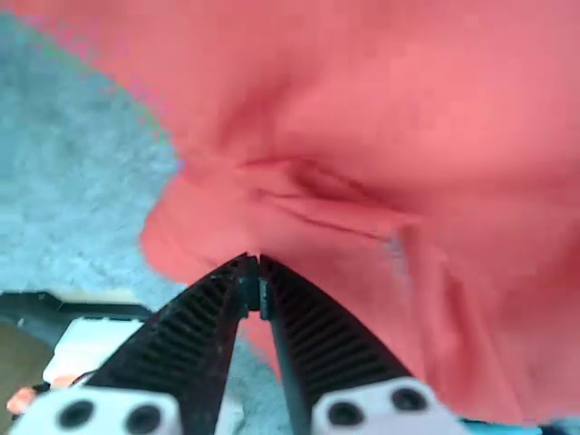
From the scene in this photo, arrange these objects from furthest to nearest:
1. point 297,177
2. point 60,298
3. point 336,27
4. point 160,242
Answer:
point 60,298, point 160,242, point 297,177, point 336,27

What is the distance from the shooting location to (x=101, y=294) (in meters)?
0.192

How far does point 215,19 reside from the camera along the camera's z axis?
0.104 meters

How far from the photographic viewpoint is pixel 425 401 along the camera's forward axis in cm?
7.7

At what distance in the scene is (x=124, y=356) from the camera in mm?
90

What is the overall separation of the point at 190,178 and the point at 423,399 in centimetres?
9.2

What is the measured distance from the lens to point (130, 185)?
0.466 feet

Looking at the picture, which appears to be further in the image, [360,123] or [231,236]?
[231,236]

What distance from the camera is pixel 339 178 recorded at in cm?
12.2

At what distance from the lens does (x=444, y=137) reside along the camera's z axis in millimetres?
112

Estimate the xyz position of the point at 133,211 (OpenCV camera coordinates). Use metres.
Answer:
(-0.055, 0.000, 0.149)

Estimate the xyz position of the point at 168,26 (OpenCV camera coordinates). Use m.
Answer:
(-0.030, -0.048, 0.107)

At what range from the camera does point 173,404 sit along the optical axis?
75 millimetres

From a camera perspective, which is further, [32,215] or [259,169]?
[32,215]

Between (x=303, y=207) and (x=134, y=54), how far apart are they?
64 mm

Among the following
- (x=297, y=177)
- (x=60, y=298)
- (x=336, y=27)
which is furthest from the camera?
(x=60, y=298)

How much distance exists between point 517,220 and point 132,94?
11.8cm

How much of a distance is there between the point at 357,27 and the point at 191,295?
8.0 centimetres

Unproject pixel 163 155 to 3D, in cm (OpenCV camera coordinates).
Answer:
(-3.9, -1.8, 13.2)

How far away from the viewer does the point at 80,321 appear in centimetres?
20.4

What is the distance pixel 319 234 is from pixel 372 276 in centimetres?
2.4

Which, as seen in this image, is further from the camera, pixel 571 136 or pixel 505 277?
pixel 505 277

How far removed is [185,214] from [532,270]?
11.2 centimetres
